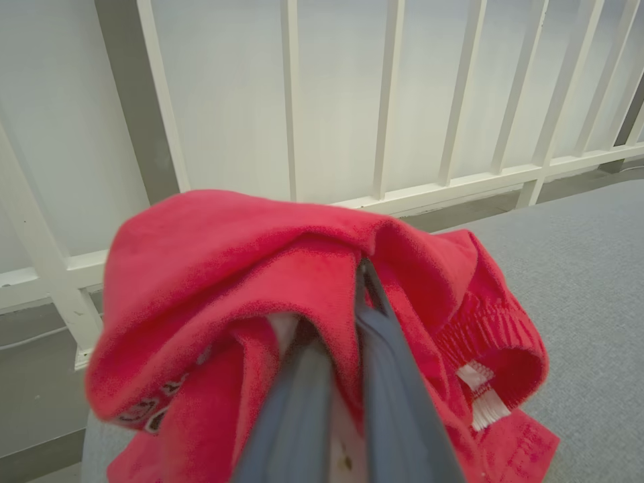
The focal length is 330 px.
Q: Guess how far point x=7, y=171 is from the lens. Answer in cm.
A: 42.1
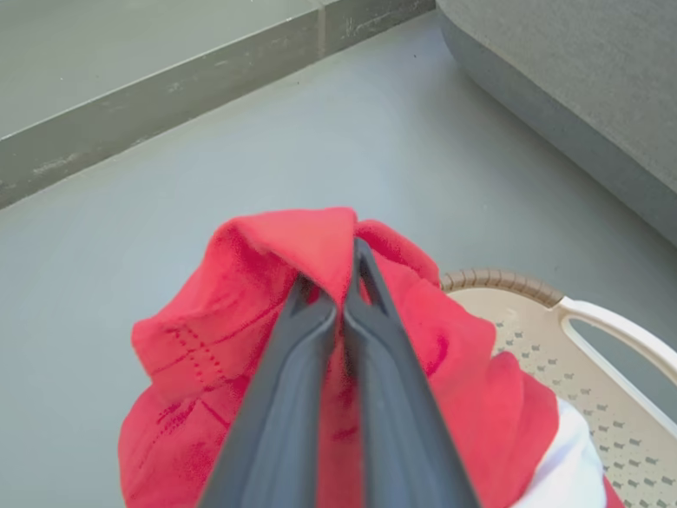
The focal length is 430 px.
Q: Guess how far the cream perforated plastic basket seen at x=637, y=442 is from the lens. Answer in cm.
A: 25.6
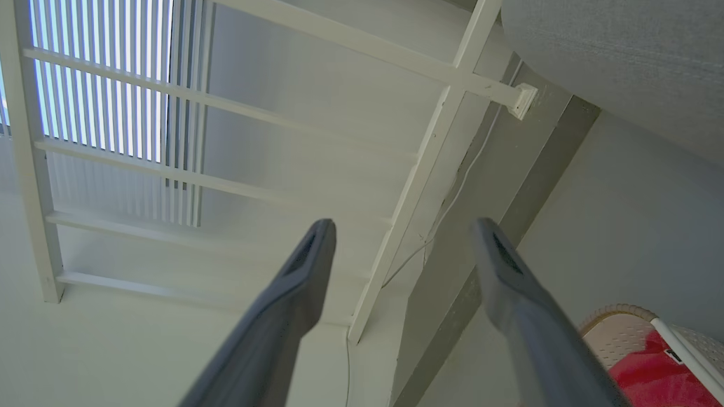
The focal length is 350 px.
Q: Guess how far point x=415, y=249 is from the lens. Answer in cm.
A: 119.1
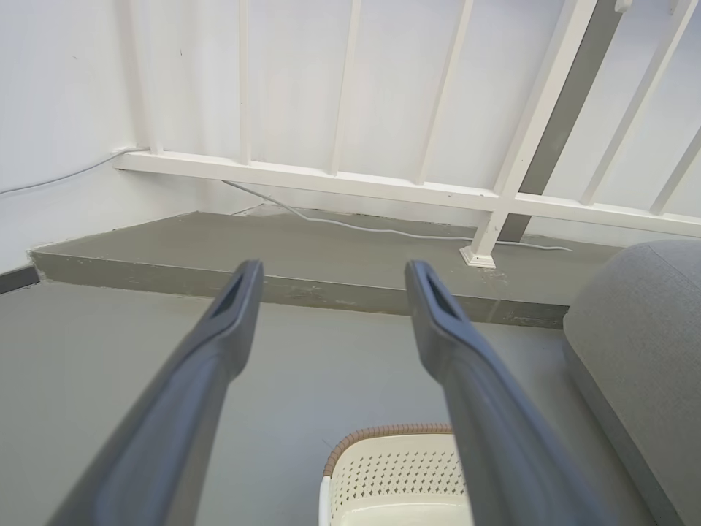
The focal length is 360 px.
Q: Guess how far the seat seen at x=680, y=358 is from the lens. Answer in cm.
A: 48.8
